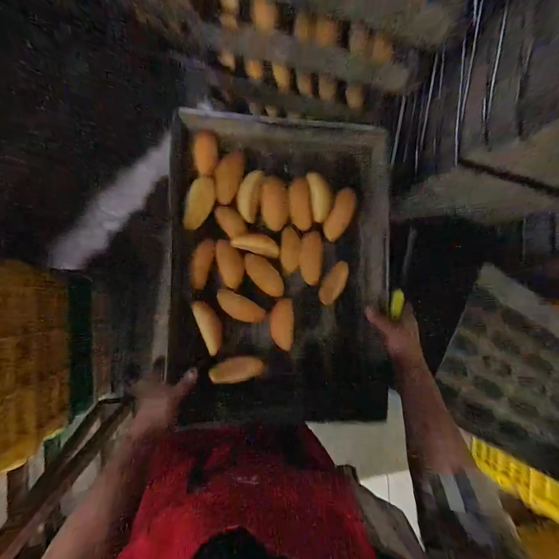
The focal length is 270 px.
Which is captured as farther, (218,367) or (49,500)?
(49,500)

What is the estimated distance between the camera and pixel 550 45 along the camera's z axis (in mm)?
420

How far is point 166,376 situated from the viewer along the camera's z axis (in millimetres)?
420

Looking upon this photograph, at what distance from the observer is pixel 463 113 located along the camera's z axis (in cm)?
56.8

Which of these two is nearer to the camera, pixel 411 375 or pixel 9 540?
pixel 411 375

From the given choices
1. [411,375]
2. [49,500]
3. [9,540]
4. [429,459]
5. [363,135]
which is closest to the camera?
[429,459]

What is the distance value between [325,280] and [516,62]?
1.667 ft

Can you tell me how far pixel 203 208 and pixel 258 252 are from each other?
121 mm

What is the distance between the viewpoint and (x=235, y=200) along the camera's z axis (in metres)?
0.483

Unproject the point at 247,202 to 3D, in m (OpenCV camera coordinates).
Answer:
(-0.057, -0.137, 0.478)

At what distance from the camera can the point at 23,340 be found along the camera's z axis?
1.722 ft

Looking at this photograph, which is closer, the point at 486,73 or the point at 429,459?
the point at 429,459

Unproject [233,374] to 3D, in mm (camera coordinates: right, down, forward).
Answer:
(-78, 160, 456)

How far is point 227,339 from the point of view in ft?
1.533

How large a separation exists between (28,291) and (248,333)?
439mm

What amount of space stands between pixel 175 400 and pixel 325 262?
33.5 cm

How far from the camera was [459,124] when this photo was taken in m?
0.571

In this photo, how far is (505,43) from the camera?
49.2 centimetres

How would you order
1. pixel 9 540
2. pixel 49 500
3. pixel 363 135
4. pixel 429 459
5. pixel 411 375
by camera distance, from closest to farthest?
1. pixel 429 459
2. pixel 411 375
3. pixel 363 135
4. pixel 9 540
5. pixel 49 500

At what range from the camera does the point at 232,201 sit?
0.483m

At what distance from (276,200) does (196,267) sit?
0.184 m

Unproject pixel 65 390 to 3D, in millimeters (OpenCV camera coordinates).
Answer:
(-517, 268, 651)

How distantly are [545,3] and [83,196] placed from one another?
939 millimetres
